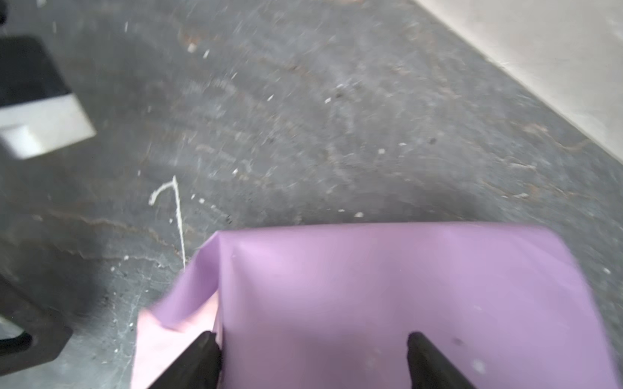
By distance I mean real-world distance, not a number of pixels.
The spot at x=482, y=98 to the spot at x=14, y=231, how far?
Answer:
450 mm.
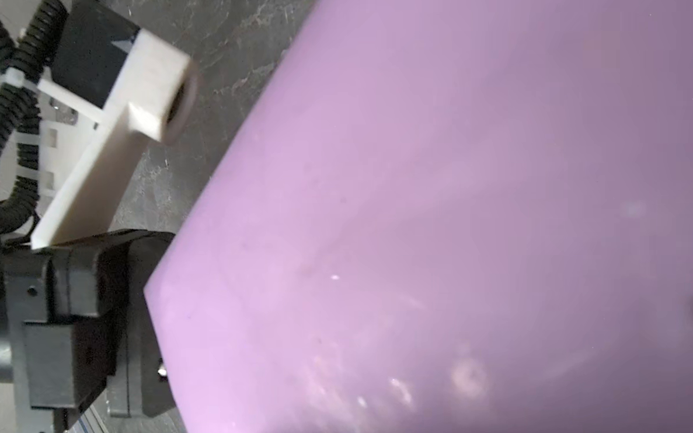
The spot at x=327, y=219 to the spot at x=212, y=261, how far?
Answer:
34 mm.
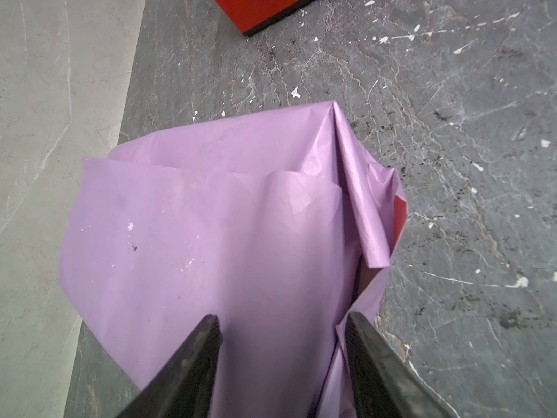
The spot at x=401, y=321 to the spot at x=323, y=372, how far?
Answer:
70 mm.
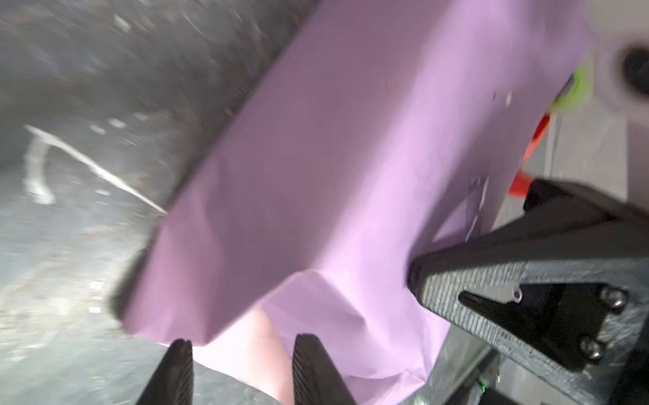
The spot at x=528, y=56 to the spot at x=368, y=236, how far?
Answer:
125 mm.
